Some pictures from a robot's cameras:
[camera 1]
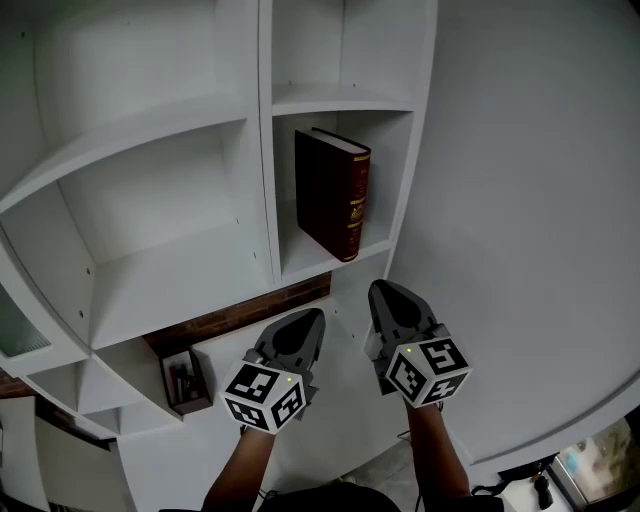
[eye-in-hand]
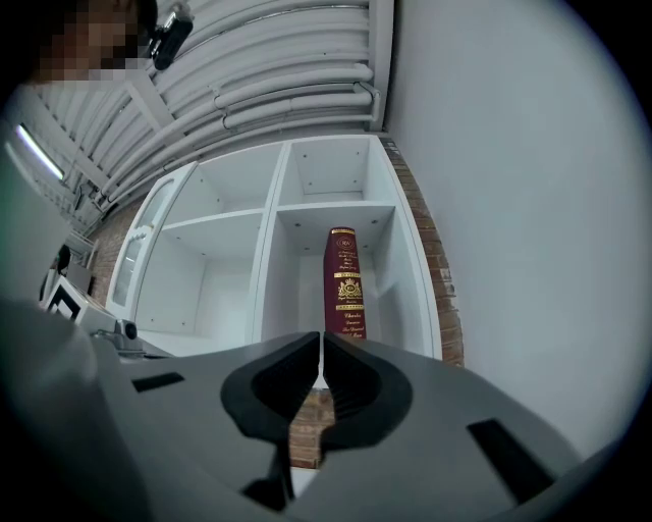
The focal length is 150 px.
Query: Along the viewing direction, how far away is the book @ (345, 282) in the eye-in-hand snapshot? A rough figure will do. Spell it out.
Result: Twenty-two centimetres.
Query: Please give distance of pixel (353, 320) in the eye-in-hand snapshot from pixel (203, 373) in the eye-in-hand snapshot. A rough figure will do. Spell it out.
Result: Nineteen centimetres.
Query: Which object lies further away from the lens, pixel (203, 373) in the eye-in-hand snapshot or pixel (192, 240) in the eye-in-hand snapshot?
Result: Pixel (192, 240) in the eye-in-hand snapshot.
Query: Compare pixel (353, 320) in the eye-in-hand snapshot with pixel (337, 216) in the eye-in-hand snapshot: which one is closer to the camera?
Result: Pixel (353, 320) in the eye-in-hand snapshot.
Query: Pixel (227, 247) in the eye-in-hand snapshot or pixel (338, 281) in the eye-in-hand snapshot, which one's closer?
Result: Pixel (338, 281) in the eye-in-hand snapshot.
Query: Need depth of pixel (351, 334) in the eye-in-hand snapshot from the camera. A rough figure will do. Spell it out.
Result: Twenty centimetres.
